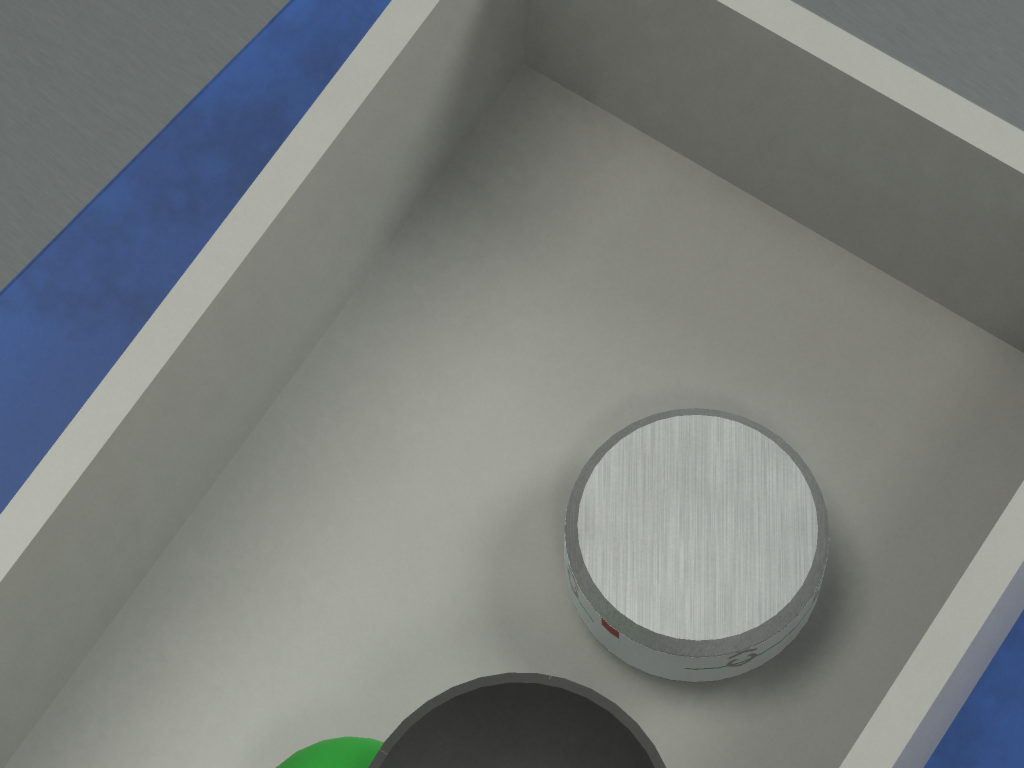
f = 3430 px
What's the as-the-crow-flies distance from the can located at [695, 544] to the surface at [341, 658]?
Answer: around 4.8 inches
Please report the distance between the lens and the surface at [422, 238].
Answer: around 46.3 inches
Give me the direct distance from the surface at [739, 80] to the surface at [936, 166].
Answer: around 2.9 inches
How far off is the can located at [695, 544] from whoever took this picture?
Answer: around 43.1 inches
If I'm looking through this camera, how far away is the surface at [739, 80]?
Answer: around 43.9 inches
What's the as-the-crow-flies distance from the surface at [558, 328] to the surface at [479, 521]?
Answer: around 2.9 inches
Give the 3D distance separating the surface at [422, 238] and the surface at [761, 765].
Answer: around 8.6 inches
